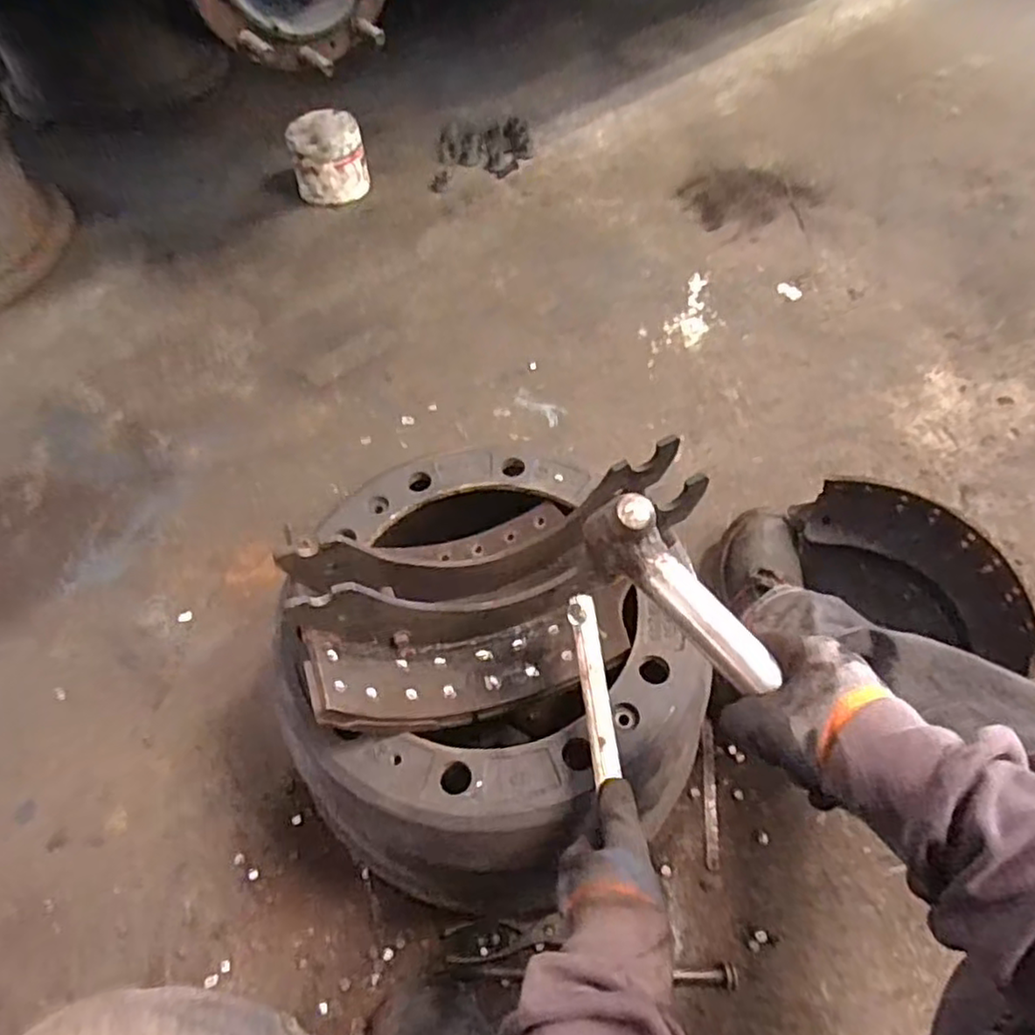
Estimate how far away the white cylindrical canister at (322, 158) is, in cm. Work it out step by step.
Edge pixels: (316, 110), (341, 206)
True size ≈ 21.8 cm
Size in pixels = sqrt((341 - 316)^2 + (206 - 110)^2) = 99 px
Focal length ≈ 700 px
Depth = focal length * true size / size in pixels = 700 * 21.8 / 99 = 154.1 cm
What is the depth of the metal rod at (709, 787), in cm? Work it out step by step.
Edge pixels: (706, 720), (712, 872)
True size ≈ 17.4 cm
Size in pixels = sqrt((712 - 706)^2 + (872 - 720)^2) = 152 px
Depth = focal length * true size / size in pixels = 700 * 17.4 / 152 = 80.1 cm
